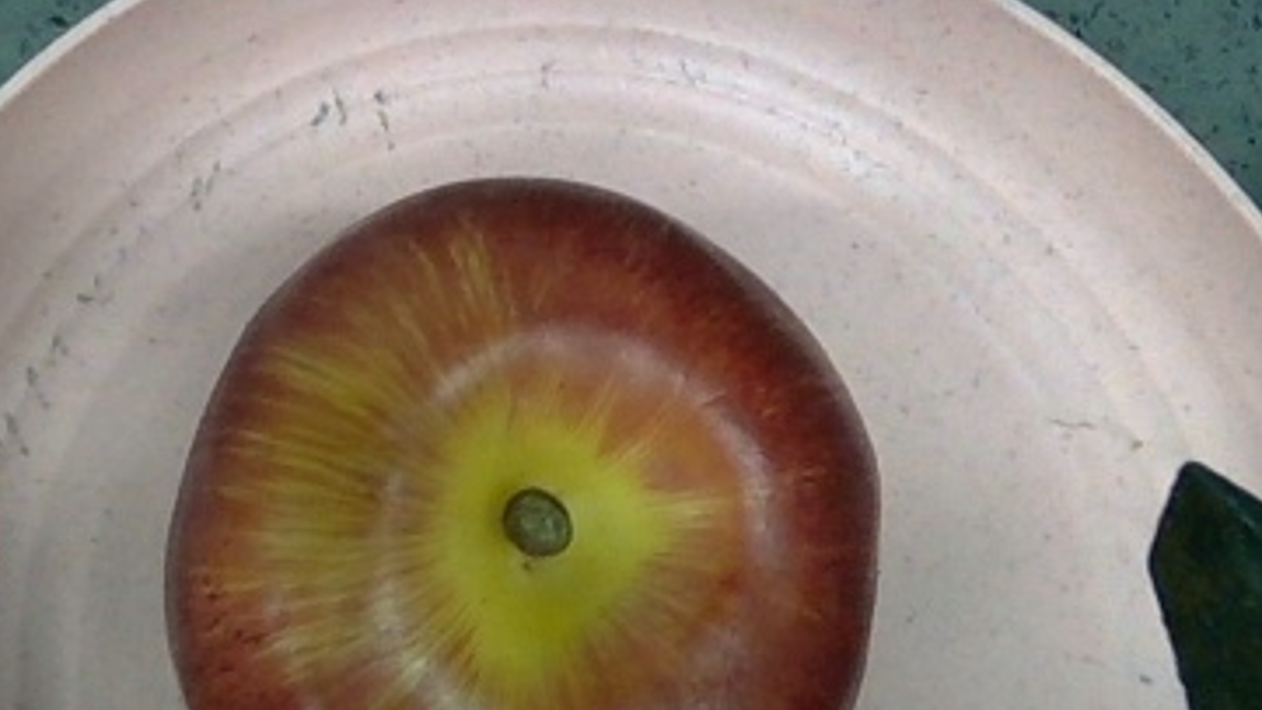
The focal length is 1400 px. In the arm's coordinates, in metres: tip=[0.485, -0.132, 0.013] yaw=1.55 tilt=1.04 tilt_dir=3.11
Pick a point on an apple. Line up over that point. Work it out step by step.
Apple: pixel (522, 550)
Going straight down, the gripper lands at: (522, 627)
Offset right in the image ≈ 0.000 m
Offset up in the image ≈ 0.007 m
Image right, in the arm's axes = (cos(yaw), sin(yaw)) = (cos(1.55), sin(1.55)) = (0.021, 1.000)
Image up, in the arm's axes = (-sin(yaw), cos(yaw)) = (-1.000, 0.021)
Move = offset right × image right + offset up × image up = 0.000 × (0.021, 1.000) + 0.007 × (-1.000, 0.021) = (-0.007, 0.000) m
New position = tip + move = (0.485, -0.132) + (-0.007, 0.000) = (0.478, -0.132) m
Distance to move = √((-0.007)² + 0.000²) = 0.007 m
Lined up before the move (within 0.02 m)? 0.007 < 0.02, so yes
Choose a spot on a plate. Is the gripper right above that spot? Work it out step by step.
Plate: pixel (991, 274)
Going straight down, the gripper lands at: (522, 627)
Offset right in the image ≈ 0.082 m
Offset up in the image ≈ 0.072 m
Image right, in the arm's axes = (cos(yaw), sin(yaw)) = (cos(1.55), sin(1.55)) = (0.021, 1.000)
Image up, in the arm's axes = (-sin(yaw), cos(yaw)) = (-1.000, 0.021)
Move = offset right × image right + offset up × image up = 0.082 × (0.021, 1.000) + 0.072 × (-1.000, 0.021) = (-0.070, 0.084) m
New position = tip + move = (0.485, -0.132) + (-0.070, 0.084) = (0.415, -0.048) m
Distance to move = √((-0.070)² + 0.084²) = 0.109 m
Lined up (within 0.02 m)? 0.109 ≥ 0.02, so no
